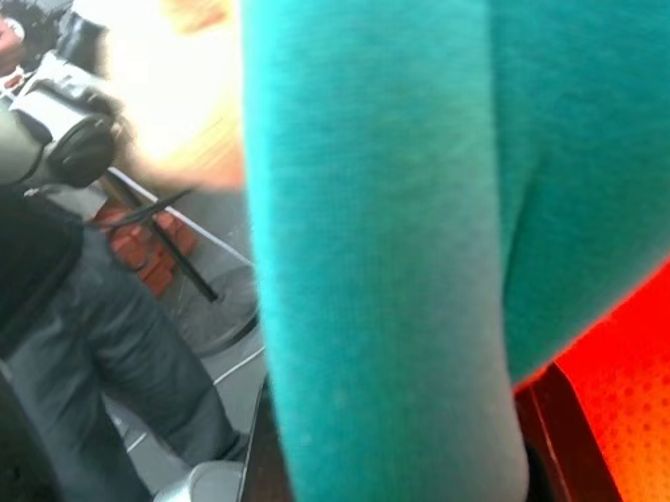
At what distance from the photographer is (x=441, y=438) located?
0.168ft

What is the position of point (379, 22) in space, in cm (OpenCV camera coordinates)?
(0.4, -2.0, 4.4)

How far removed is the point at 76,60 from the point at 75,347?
0.50 meters

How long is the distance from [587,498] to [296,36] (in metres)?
0.06

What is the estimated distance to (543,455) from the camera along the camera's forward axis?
61mm

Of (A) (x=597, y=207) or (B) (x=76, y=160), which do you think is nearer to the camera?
(A) (x=597, y=207)

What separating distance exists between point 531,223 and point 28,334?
763 mm

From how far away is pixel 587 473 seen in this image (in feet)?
0.20

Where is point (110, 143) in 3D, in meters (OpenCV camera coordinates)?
(-0.157, -0.076, 0.371)

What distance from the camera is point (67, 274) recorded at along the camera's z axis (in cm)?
72.6

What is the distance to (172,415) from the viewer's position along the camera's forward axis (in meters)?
0.96

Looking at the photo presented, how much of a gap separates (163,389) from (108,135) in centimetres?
65.0

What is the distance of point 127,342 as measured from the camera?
2.724ft

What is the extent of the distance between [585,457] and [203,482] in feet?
1.38

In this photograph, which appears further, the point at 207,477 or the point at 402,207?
the point at 207,477

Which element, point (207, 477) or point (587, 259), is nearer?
point (587, 259)

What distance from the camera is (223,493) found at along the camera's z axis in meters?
0.43

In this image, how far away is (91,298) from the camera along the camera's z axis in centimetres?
76.1

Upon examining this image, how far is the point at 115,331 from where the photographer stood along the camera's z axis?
2.654 ft

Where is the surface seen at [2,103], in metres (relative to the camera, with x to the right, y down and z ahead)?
(-0.207, -0.092, 0.330)
